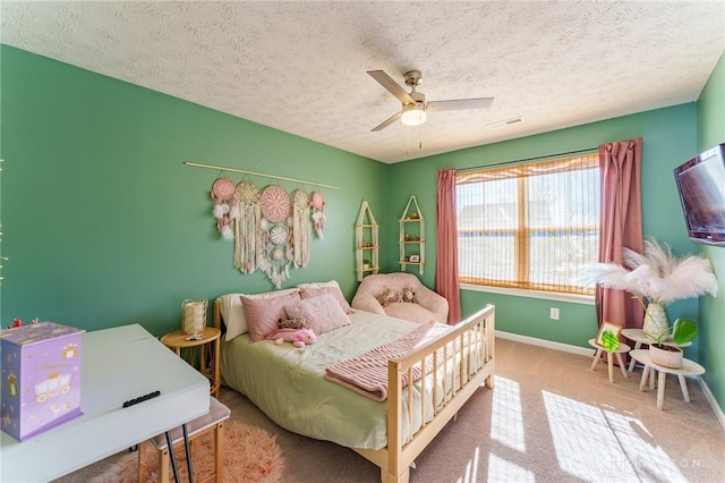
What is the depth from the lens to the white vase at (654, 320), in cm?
244.3
